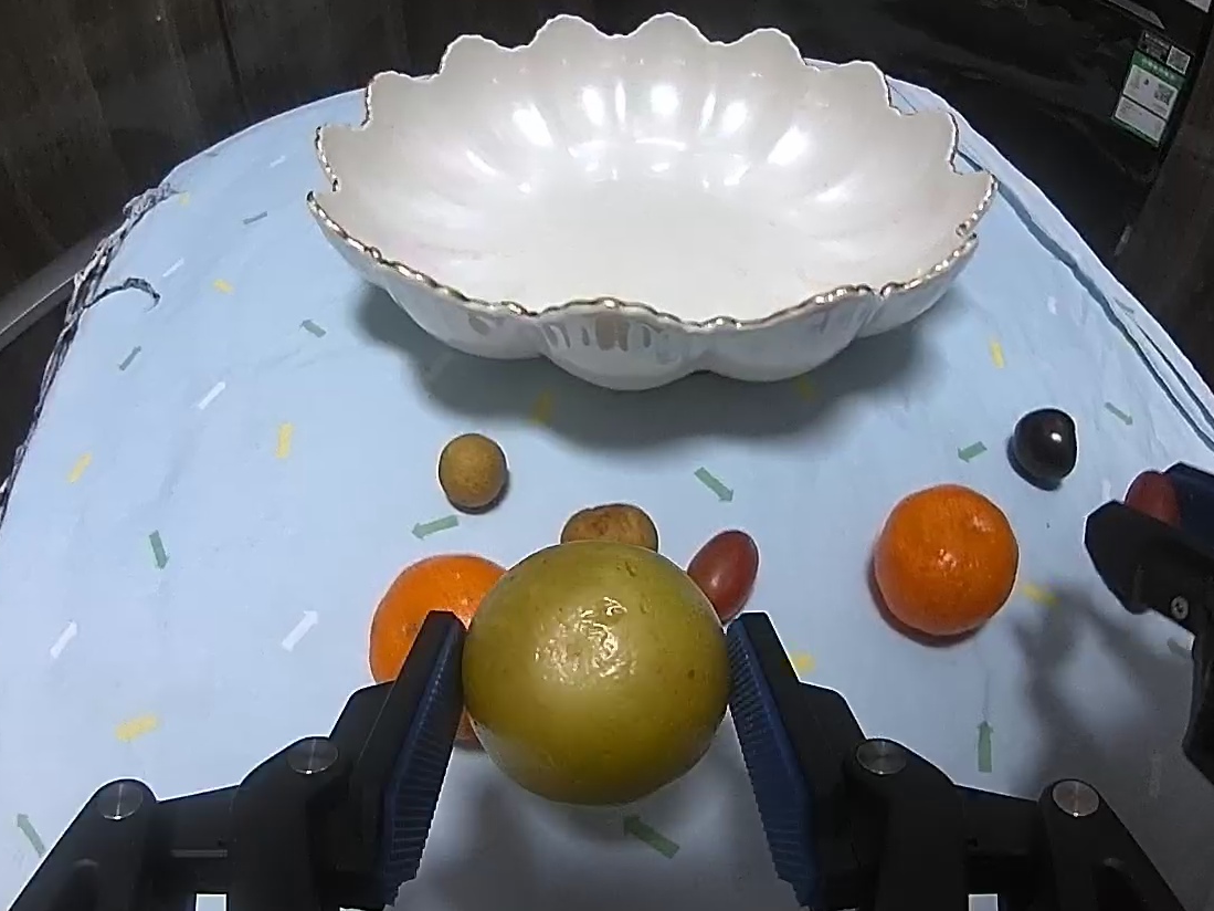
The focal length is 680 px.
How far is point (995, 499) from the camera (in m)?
0.211
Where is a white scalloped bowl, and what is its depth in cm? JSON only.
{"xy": [655, 205], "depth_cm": 31.7}
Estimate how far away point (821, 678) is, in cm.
17.7
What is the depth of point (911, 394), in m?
0.244
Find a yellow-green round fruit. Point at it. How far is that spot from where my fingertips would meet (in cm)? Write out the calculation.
Where the fingertips would meet: pixel (585, 634), depth ≈ 13.1 cm
Yellow-green round fruit: pixel (593, 653), depth ≈ 9.7 cm
Forward = object depth − fingertip depth = 9.7 − 13.1 = -3.4 cm
Right of the fingertips ≈ 0.1 cm
Down from the fingertips ≈ -0.6 cm
Straight-line distance = √(forward² + right² + down²) = √((-3.4)² + 0.1² + (-0.6)²) = 3.5 cm
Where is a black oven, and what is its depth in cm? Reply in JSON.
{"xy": [1047, 10], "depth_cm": 33.9}
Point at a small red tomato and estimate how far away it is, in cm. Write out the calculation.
Location: (722, 569)
Opposite edges: (709, 541), (748, 596)
Size in pixels = √((748 − 709)² + (596 − 541)²) = 67 px
Real size ≈ 2.0 cm
Depth = focal length × real size / size in pixels = 680 × 2.0 / 67 = 20.3 cm
